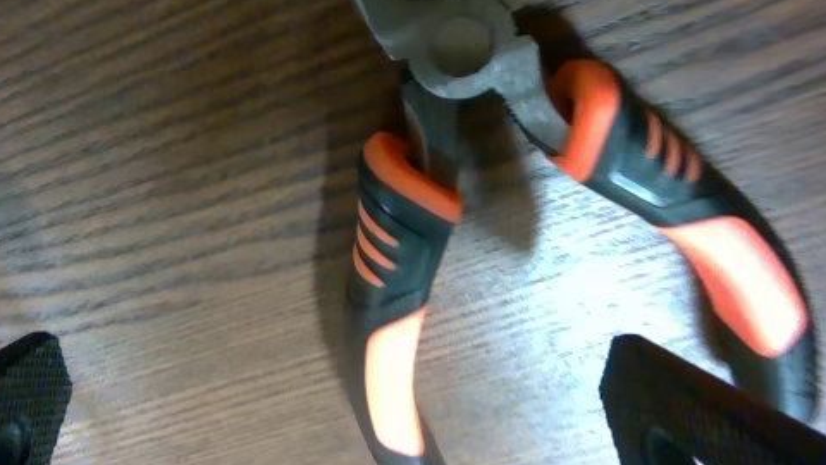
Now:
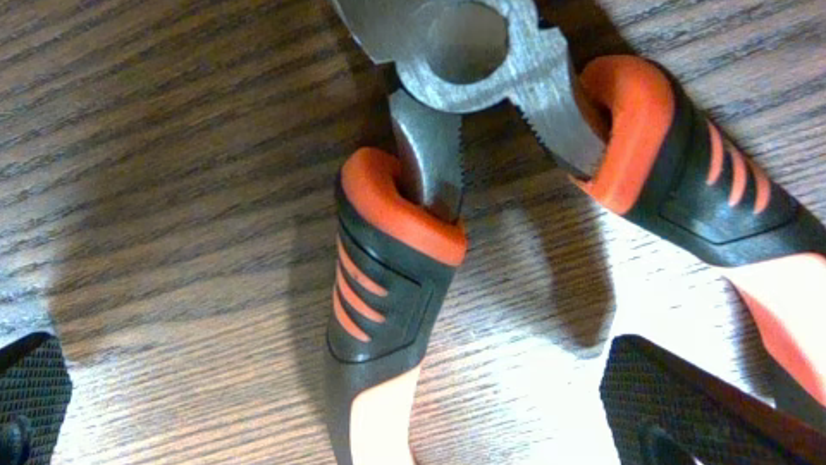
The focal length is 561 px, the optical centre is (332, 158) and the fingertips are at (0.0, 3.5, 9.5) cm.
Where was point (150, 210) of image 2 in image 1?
[205, 183]
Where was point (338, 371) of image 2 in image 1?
[354, 316]
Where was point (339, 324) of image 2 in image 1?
[357, 272]
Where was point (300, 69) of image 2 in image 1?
[333, 69]
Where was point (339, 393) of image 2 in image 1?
[356, 335]
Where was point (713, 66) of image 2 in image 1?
[659, 71]
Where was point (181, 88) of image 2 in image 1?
[237, 82]
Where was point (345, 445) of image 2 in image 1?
[360, 383]
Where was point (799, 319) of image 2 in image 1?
[731, 273]
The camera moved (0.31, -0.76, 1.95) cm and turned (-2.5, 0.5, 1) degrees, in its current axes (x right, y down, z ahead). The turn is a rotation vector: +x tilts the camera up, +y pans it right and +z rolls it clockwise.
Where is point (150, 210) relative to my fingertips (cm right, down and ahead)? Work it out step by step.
Same point in image 1: (205, 183)
Lens distortion: small
Corrected for the turn = (205, 183) rotated by (2.5, -0.5, -1) degrees = (200, 161)
Parallax in x = 200 - 150 = 50 px
Pixels from centre = 200 - 332 = -132 px
Depth = (focal length * move right - pixels from centre * move ahead) / parallax = (561 * 0.31 - (-132) * 1.95) / 50 = (173.91 - (-257.4)) / 50 = 431.31 / 50 = 8.6 cm
Right of the camera = (x - centre x) * depth / focal length = (150 - 332) * 8.6 / 561 = -2.8 cm
Down from the camera = (y - centre y) * depth / focal length = (210 - 158) * 8.6 / 561 = 0.8 cm
From the fingertips = (right, down, depth) - fingertips = (-2.8, 0.8, 8.6) - (0.0, 3.5, 9.5) = (-2.8, -2.7, -0.9) cm
Between the fingers? no
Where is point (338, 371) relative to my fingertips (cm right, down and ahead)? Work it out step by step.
Same point in image 1: (354, 316)
Lens distortion: small
Corrected for the turn = (354, 316) rotated by (2.5, -0.5, -1) degrees = (351, 289)
Parallax in y = 289 - 371 = -82 px
Pixels from centre = 289 - 158 = 131 px
Depth = (focal length * move down - pixels from centre * move ahead) / parallax = (561 * (-0.76) - 131 * 1.95) / (-82) = (-426.36 - 255.45) / (-82) = -681.81 / (-82) = 8.3 cm
Right of the camera = (x - centre x) * depth / focal length = (338 - 332) * 8.3 / 561 = 0.1 cm
Down from the camera = (y - centre y) * depth / focal length = (371 - 158) * 8.3 / 561 = 3.2 cm
From the fingertips = (right, down, depth) - fingertips = (0.1, 3.2, 8.3) - (0.0, 3.5, 9.5) = (0.1, -0.3, -1.2) cm
Between the fingers? yes
